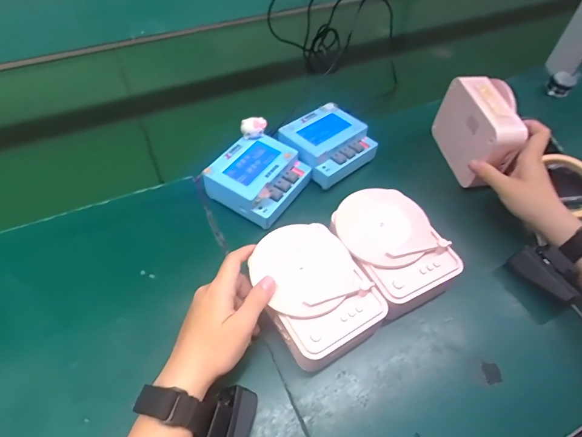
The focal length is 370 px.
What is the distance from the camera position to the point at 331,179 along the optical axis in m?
0.480

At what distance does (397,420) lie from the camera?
33.7 cm

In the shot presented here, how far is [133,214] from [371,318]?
311 mm

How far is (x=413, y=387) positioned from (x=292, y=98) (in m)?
0.541

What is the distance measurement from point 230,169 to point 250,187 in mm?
39

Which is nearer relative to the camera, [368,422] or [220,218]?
[368,422]

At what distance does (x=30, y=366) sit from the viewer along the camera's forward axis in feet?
1.148

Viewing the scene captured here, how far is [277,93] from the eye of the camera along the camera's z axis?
70.2cm

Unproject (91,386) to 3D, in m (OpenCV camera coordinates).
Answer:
(-0.187, 0.157, 0.346)

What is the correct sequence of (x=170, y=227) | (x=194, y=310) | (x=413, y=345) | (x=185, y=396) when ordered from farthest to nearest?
1. (x=170, y=227)
2. (x=413, y=345)
3. (x=194, y=310)
4. (x=185, y=396)

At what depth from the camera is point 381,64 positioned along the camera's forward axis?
661mm

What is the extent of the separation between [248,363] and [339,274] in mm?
125

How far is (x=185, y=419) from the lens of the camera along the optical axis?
11.17 inches

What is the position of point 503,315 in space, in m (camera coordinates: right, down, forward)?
(0.231, 0.106, 0.403)

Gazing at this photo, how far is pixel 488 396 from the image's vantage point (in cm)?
35.2

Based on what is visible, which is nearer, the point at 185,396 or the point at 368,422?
the point at 185,396

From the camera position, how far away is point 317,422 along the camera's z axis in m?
0.333

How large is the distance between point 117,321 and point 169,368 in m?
0.108

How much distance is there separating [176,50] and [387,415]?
81.4cm

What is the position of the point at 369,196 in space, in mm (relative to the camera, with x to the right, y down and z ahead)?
(93, -25, 438)

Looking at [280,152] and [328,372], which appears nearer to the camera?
[328,372]

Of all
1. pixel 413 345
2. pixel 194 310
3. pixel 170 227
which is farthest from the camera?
pixel 170 227

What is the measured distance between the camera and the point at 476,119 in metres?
0.465
